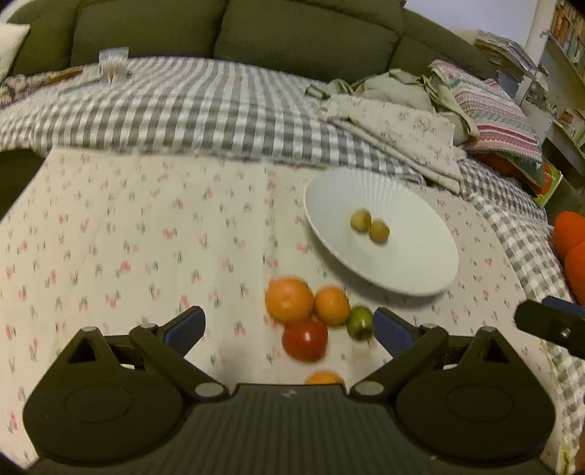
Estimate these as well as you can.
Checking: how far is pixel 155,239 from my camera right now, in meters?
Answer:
0.270
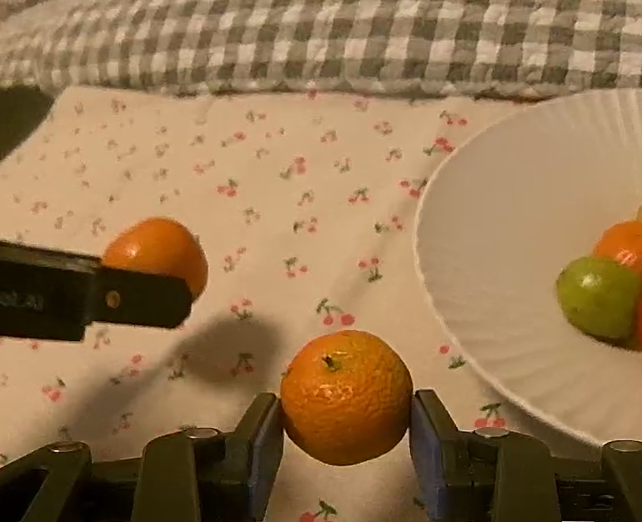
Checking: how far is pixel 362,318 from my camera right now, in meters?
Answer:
0.267
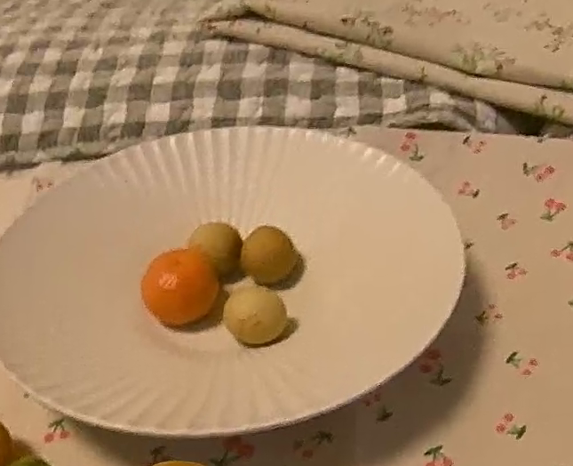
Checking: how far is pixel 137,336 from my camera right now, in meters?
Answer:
0.288
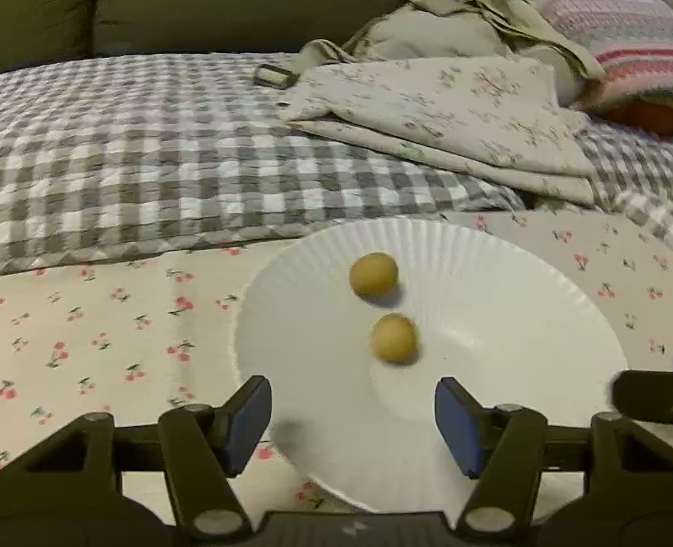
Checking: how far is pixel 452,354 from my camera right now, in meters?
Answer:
0.268
